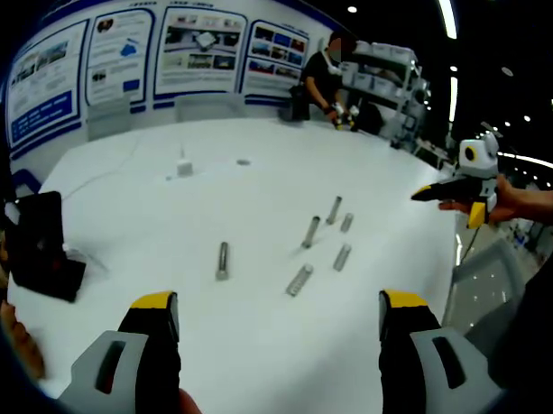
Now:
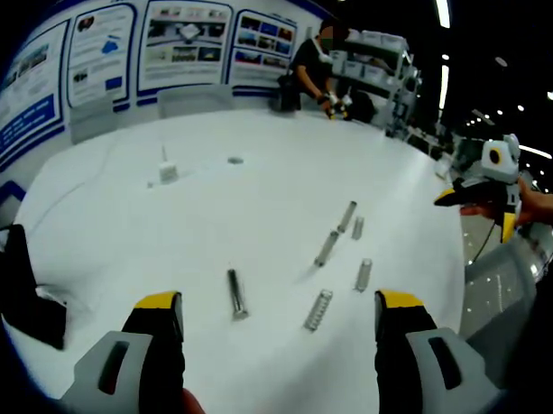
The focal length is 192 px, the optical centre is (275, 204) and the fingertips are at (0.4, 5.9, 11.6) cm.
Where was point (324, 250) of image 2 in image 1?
[309, 233]
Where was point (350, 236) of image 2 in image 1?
[338, 229]
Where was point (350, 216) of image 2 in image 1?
[336, 209]
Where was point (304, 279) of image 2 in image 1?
[291, 257]
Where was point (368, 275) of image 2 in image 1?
[346, 258]
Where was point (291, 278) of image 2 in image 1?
[279, 256]
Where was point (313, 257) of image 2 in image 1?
[301, 241]
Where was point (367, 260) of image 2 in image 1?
[347, 246]
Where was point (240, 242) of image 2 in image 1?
[239, 227]
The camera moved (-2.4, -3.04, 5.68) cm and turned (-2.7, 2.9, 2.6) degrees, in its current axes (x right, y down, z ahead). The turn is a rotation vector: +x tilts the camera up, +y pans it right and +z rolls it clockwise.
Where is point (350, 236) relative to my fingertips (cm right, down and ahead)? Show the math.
In image 1: (338, 229)
Lens distortion: too large to triangulate
Depth by eye: about 30.4 cm
Right of the camera: about 12.6 cm
Down from the camera: about 5.4 cm
Offset = (right, down, depth) - fingertips = (12.6, 5.4, 30.4) - (0.4, 5.9, 11.6) = (12.2, -0.5, 18.8) cm
Would the fingertips close on that exact spot? no
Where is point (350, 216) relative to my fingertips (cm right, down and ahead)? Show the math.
In image 1: (336, 209)
Lens distortion: small
Without the rotation = (336, 209) rotated by (2.7, -2.9, -2.6) degrees = (325, 197)
Parallax in x = 325 - 350 = -25 px
Pixels from centre = 325 - 275 = 50 px
Depth = (focal length * move right - pixels from centre * move ahead) / parallax = (192 * (-2.4) - 50 * 5.68) / (-25) = (-460.8 - 284) / (-25) = -744.8 / (-25) = 29.8 cm
Right of the camera: about 12.3 cm
Down from the camera: about 1.8 cm
Offset = (right, down, depth) - fingertips = (12.3, 1.8, 29.8) - (0.4, 5.9, 11.6) = (11.9, -4.1, 18.2) cm
Would the fingertips close on that exact spot? no
